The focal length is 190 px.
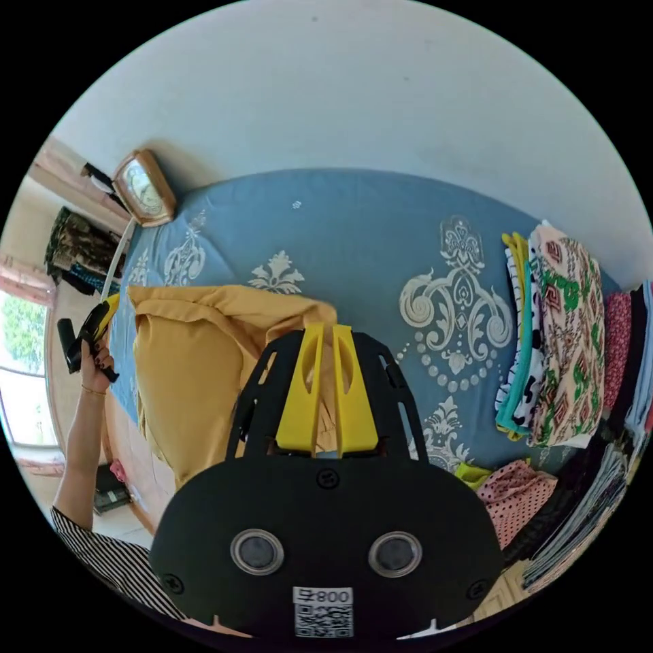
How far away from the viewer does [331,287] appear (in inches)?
16.11

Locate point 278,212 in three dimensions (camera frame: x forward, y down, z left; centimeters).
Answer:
(46.7, -33.9, 13.9)

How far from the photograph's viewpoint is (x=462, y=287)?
0.345 m

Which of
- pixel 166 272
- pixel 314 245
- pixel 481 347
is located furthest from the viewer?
pixel 166 272

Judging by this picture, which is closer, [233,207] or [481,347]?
[481,347]

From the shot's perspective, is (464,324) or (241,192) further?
(241,192)

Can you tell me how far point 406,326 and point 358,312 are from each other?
0.102 metres

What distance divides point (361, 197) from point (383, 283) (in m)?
0.250

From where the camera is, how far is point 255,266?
18.22 inches

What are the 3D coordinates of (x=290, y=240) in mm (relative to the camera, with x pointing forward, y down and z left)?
(447, -234, 94)

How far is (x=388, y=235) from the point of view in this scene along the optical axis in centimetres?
39.3

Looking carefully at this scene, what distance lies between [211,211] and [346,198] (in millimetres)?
501

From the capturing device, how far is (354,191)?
0.425m

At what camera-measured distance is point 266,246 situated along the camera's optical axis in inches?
18.18

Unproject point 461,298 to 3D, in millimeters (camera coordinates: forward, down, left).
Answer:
(344, -73, -285)

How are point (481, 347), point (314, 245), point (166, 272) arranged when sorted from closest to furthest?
point (481, 347)
point (314, 245)
point (166, 272)

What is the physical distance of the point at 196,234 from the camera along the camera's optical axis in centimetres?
54.6

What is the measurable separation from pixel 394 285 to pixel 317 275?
0.560 ft

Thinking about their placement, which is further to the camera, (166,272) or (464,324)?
(166,272)

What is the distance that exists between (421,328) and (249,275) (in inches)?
17.06

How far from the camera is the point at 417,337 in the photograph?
0.356 metres

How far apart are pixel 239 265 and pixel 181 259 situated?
0.309 meters

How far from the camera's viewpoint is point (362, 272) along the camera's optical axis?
397 millimetres
